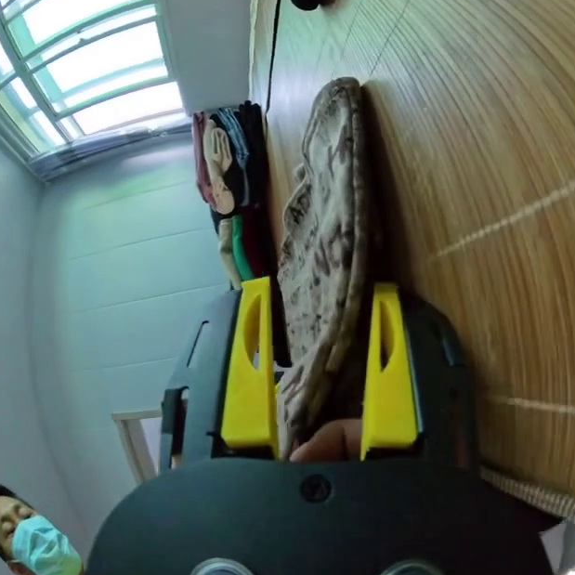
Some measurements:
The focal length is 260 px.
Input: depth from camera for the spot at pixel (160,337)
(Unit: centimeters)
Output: Estimated at 258.7 cm.
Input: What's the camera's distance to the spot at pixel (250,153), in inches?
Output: Estimated at 41.6 in.
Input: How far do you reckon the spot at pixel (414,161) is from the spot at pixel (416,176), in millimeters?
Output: Somewhere around 11 mm.
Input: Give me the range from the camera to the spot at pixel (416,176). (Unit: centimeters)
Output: 14.7 cm, roughly.
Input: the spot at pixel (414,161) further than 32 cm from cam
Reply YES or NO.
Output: NO
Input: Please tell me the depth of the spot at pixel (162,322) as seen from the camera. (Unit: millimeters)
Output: The camera is 2618 mm from the spot at pixel (162,322).
